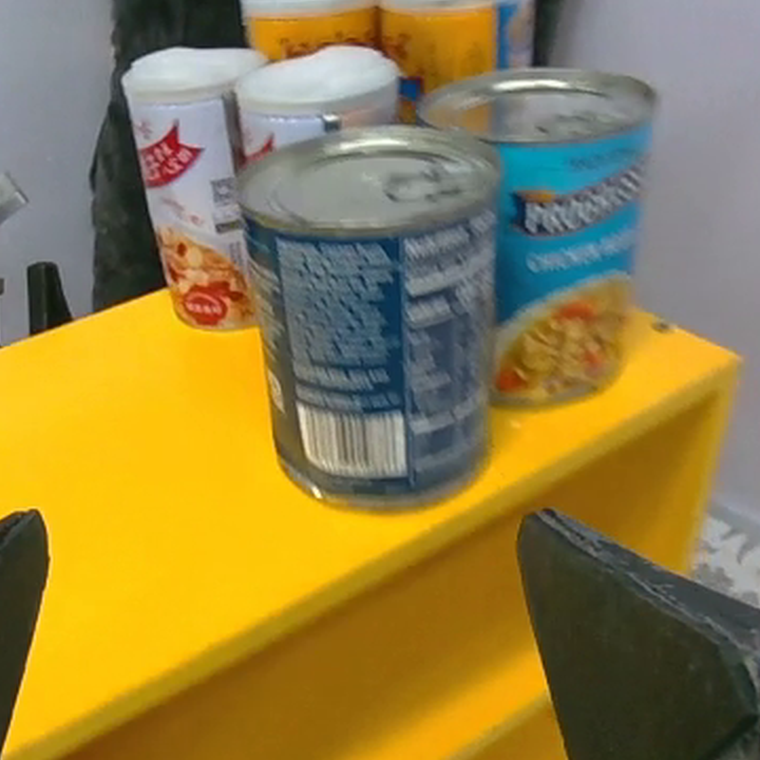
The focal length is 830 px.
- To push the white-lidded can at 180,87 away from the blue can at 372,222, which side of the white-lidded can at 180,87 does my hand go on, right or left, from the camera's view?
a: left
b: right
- b
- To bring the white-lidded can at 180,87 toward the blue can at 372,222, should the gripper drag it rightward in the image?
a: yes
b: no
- a
